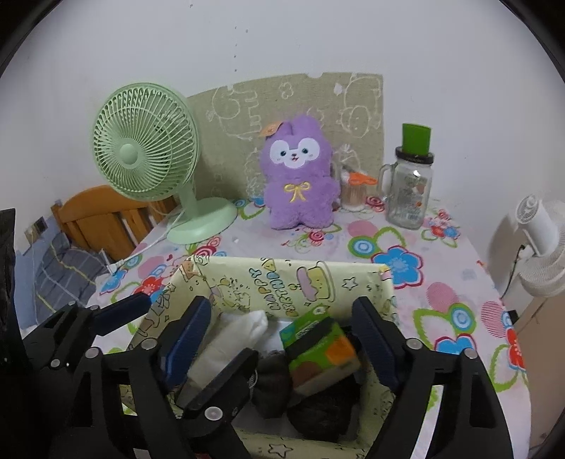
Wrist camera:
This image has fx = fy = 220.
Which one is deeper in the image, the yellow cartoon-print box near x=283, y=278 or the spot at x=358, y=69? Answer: The more distant is the spot at x=358, y=69.
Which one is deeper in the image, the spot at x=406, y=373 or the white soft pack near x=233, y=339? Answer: The more distant is the white soft pack near x=233, y=339.
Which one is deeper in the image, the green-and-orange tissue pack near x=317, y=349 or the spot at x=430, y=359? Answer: The more distant is the green-and-orange tissue pack near x=317, y=349.
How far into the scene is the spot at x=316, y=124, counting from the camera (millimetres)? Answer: Looks like 379 millimetres.
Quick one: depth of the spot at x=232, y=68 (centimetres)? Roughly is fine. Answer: That's 34 centimetres.
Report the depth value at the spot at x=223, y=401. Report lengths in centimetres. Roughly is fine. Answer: Somewhere near 7 centimetres.
